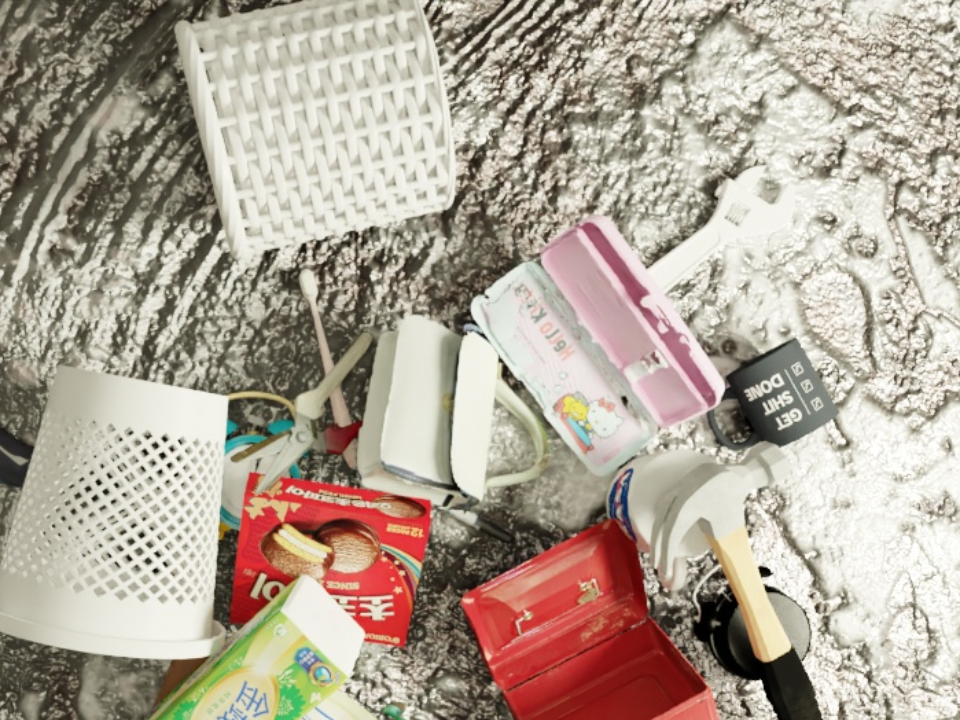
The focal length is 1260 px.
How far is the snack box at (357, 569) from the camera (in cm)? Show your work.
Edge pixels: (236, 546), (420, 573)
Real size across the line of sight ≈ 15.8 cm
Apparent size = √((420 − 236)² + (573 − 546)²) = 186 px
Depth = focal length × real size / apparent size = 1260 × 15.8 / 186 = 107.0 cm
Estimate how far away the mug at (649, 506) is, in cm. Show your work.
Edge pixels: (701, 453), (641, 552)
Real size across the line of sight ≈ 10.2 cm
Apparent size = √((701 − 641)² + (552 − 453)²) = 116 px
Depth = focal length × real size / apparent size = 1260 × 10.2 / 116 = 110.8 cm
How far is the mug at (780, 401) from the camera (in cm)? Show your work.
Edge pixels: (710, 431), (820, 375)
Real size across the line of sight ≈ 11.1 cm
Apparent size = √((820 − 710)² + (431 − 375)²) = 123 px
Depth = focal length × real size / apparent size = 1260 × 11.1 / 123 = 113.7 cm
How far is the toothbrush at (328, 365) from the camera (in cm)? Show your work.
Edge pixels: (304, 269), (354, 468)
Real size across the line of sight ≈ 18.2 cm
Apparent size = √((354 − 304)² + (468 − 269)²) = 205 px
Depth = focal length × real size / apparent size = 1260 × 18.2 / 205 = 111.9 cm
